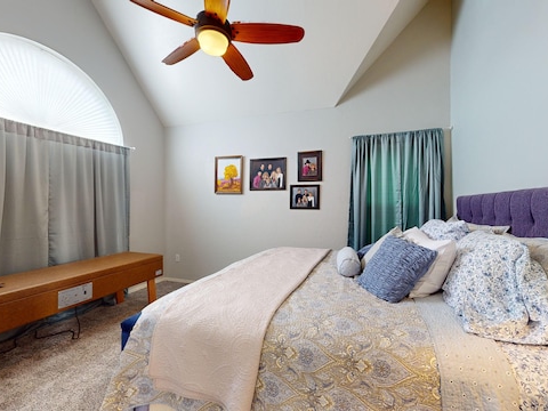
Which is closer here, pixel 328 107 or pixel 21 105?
pixel 21 105

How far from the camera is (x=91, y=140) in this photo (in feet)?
9.07

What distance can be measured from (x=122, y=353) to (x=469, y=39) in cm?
344

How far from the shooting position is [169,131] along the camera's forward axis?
3.89 meters

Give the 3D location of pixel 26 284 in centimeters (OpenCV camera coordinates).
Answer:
(-174, 56, 175)

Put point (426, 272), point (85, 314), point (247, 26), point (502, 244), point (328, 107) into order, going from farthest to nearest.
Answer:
1. point (328, 107)
2. point (85, 314)
3. point (247, 26)
4. point (426, 272)
5. point (502, 244)

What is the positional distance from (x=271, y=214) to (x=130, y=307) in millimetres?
1963

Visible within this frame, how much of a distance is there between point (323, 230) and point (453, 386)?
7.99ft

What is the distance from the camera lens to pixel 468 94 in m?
2.20

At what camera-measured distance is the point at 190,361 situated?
1.02 m

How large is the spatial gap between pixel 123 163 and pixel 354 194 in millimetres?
2920

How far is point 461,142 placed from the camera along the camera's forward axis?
2383 millimetres

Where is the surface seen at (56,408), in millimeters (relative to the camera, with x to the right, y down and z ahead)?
(-1195, 1114, 1361)

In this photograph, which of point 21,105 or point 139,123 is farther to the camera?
point 139,123

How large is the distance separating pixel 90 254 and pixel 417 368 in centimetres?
320

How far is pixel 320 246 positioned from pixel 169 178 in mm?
2551

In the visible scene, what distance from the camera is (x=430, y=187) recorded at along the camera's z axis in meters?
2.66

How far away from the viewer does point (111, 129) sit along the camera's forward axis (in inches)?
122

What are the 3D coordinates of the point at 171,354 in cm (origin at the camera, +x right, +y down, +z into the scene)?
(-43, 63, 104)

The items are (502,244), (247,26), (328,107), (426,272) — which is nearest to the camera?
(502,244)

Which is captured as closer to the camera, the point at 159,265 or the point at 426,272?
the point at 426,272

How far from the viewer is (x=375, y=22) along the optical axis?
7.68 feet

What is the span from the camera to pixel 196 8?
2.42 meters
